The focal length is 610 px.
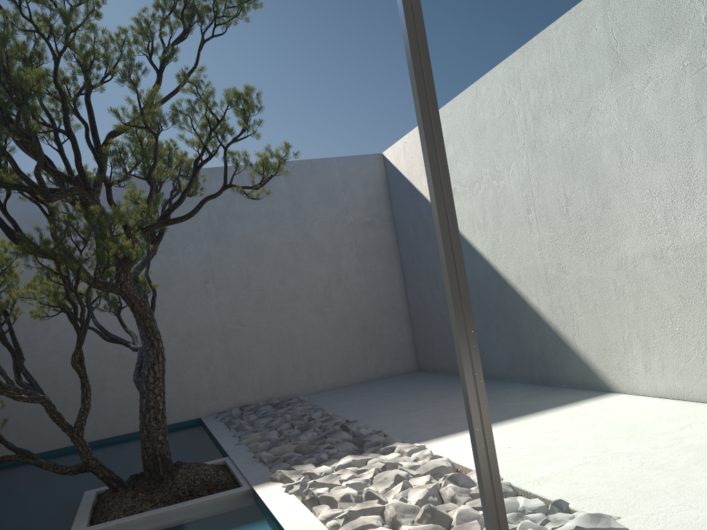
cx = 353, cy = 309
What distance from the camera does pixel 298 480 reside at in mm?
3469

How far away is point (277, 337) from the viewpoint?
23.2ft

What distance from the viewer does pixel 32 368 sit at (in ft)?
20.4

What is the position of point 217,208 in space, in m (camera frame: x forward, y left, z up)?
(6.92, 1.54, 1.14)

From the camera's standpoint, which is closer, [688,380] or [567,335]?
[567,335]

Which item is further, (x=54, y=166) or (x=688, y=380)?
(x=54, y=166)

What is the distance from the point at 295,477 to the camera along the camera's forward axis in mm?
3579

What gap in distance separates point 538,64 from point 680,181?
462mm

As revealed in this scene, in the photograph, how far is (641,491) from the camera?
139 cm

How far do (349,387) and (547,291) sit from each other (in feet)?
19.4

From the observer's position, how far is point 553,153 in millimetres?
1358

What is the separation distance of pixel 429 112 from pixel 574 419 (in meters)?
0.73

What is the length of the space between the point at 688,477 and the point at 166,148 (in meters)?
3.76

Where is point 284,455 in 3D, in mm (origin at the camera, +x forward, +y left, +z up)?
(4213, 474, -1011)

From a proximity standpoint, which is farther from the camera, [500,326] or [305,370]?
[305,370]

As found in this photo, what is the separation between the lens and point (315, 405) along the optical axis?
616 centimetres

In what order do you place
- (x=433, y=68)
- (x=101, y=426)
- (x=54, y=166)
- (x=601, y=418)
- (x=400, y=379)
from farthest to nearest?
(x=400, y=379), (x=101, y=426), (x=54, y=166), (x=601, y=418), (x=433, y=68)

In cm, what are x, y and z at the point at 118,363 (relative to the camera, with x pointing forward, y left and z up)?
(650, 250, -58)

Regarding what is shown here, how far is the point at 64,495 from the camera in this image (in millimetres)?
4412

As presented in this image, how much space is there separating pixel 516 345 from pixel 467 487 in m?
1.83

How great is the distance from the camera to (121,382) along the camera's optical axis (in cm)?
650

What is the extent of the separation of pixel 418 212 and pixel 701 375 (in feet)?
18.5

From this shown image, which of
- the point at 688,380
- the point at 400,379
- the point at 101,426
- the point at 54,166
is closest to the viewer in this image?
the point at 688,380
